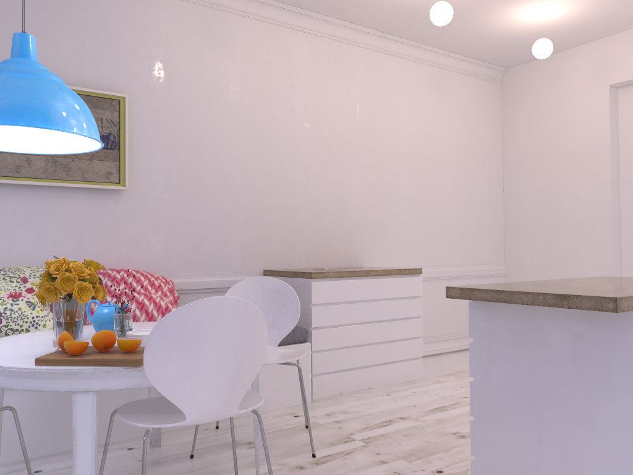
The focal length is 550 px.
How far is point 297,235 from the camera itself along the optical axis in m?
4.42

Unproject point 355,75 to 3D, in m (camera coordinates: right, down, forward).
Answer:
(0.34, -1.42, 4.81)

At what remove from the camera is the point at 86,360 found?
1.72m

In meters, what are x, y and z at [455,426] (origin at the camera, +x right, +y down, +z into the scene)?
(0.77, 1.05, 3.05)

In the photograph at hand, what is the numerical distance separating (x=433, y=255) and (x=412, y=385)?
1.64 meters

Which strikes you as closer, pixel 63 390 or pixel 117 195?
pixel 63 390

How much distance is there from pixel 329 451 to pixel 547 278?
12.1 ft

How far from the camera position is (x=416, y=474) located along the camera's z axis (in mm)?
2411

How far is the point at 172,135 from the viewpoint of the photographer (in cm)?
385

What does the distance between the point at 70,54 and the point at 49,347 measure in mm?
2176

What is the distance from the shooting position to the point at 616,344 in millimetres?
1724

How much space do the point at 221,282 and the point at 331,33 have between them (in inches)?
91.3

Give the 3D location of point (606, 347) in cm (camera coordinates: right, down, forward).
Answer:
(92, 35, 175)

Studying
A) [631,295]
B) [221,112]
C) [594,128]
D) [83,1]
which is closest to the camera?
[631,295]

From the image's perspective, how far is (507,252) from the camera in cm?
590

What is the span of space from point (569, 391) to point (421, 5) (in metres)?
3.45

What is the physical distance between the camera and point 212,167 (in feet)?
13.2

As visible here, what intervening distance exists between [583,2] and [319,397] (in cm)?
366

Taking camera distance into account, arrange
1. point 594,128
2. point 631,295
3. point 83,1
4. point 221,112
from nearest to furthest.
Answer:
point 631,295, point 83,1, point 221,112, point 594,128

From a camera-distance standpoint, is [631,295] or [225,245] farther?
[225,245]

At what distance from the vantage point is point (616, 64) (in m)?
4.97

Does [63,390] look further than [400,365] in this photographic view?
No

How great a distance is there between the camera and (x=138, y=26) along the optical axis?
12.2 feet
